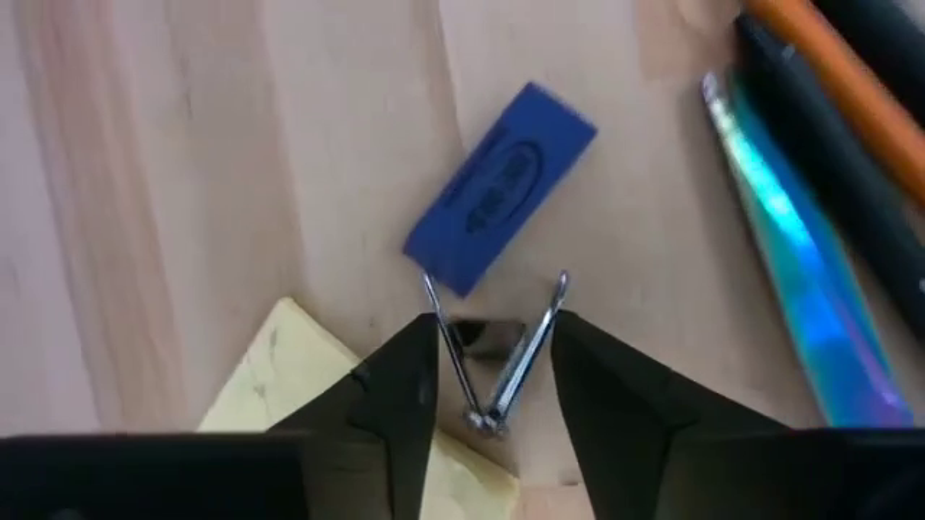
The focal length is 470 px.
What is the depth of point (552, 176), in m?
0.104
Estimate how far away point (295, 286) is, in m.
0.129
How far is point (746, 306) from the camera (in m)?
0.110
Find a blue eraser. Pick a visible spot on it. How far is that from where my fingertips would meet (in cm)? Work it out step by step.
Where the fingertips would meet: pixel (505, 340), depth ≈ 10.9 cm
Blue eraser: pixel (531, 146), depth ≈ 10.4 cm
Ahead = object depth - fingertip depth = 10.4 - 10.9 = -0.5 cm
Right of the fingertips ≈ 0.5 cm
Down from the fingertips ≈ -4.4 cm
Distance = sqrt(ahead^2 + right^2 + down^2) = sqrt((-0.5)^2 + 0.5^2 + (-4.4)^2) = 4.5 cm
